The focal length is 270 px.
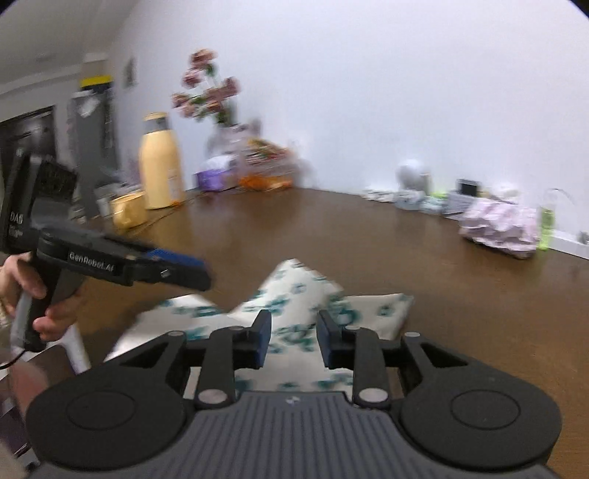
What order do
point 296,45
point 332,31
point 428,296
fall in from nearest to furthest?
point 428,296 < point 332,31 < point 296,45

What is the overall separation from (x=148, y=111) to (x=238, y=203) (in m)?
1.62

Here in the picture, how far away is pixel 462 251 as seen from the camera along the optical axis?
43.9 cm

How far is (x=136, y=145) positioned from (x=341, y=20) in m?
2.11

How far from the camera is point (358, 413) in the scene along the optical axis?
0.164ft

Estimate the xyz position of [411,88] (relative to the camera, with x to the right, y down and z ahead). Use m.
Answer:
(0.319, -0.452, 0.617)

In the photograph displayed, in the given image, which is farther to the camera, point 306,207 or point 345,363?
point 306,207

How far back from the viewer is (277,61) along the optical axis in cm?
85.8

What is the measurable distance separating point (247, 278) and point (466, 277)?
0.33 meters

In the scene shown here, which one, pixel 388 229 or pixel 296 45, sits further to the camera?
pixel 296 45

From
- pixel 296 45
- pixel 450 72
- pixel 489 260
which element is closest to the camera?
pixel 489 260

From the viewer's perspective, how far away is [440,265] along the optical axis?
15.66 inches

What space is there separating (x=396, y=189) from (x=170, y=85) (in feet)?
5.03

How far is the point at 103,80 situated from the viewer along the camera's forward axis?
6.898 ft

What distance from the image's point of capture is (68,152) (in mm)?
2121

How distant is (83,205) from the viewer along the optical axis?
234.5cm

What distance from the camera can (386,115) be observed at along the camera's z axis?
2.294 ft

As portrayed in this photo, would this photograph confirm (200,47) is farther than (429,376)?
Yes

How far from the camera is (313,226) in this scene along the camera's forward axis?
574mm

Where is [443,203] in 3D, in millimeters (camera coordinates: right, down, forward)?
(375, -123, 622)

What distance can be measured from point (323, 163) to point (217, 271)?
24.90 inches

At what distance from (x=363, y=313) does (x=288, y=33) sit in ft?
3.29

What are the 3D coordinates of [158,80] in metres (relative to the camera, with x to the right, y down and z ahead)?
(-0.959, -1.198, 1.473)
